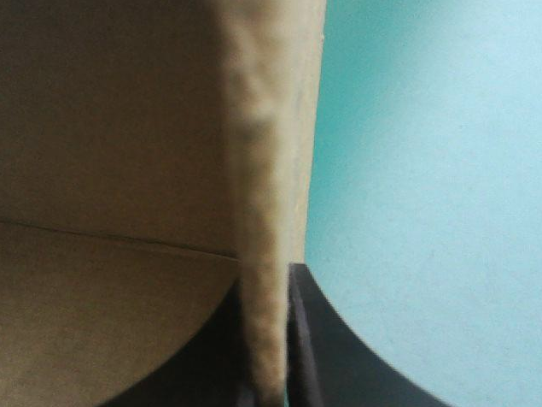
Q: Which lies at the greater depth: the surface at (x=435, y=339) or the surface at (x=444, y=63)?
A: surface at (x=444, y=63)
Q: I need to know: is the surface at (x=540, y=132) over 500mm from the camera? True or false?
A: False.
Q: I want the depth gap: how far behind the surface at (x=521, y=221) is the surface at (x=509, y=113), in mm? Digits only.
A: 35
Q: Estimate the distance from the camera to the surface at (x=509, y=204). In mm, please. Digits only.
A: 228
